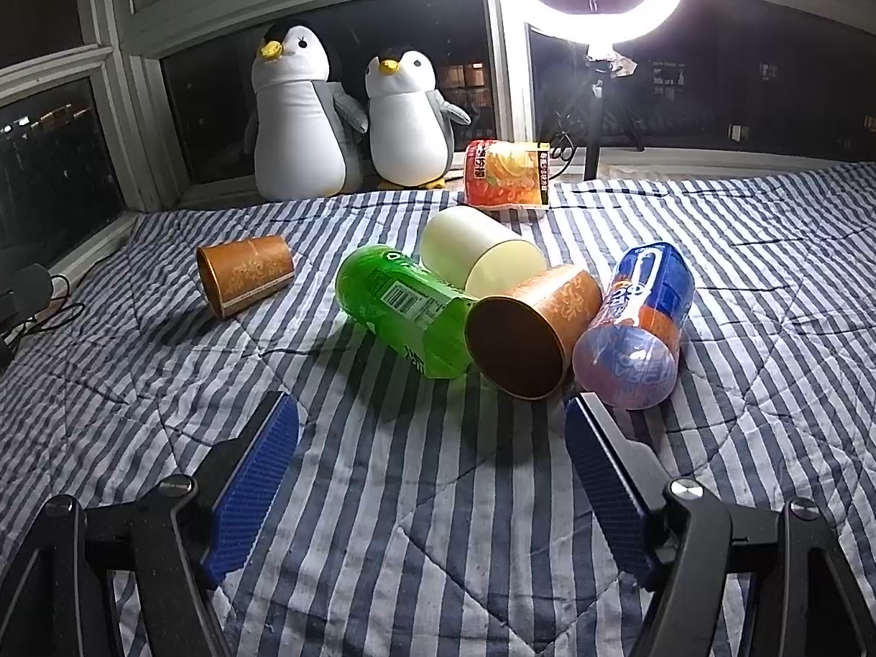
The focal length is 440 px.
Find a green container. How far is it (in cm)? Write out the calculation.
Pixel: (389, 292)
Opposite edges: (386, 342), (431, 273)
Apparent size = sqrt((431 - 386)^2 + (342 - 273)^2) = 82 px
Physical size ≈ 5.7 cm
Depth = focal length * physical size / apparent size = 440 * 5.7 / 82 = 30.6 cm
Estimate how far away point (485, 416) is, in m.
0.271
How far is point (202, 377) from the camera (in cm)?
33.4
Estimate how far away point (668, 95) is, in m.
0.623
